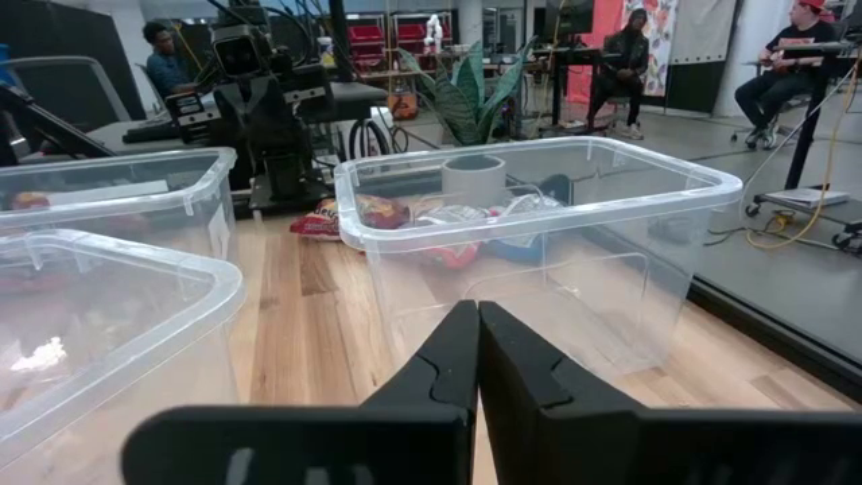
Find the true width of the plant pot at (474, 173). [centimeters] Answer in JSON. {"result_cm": 6.1}
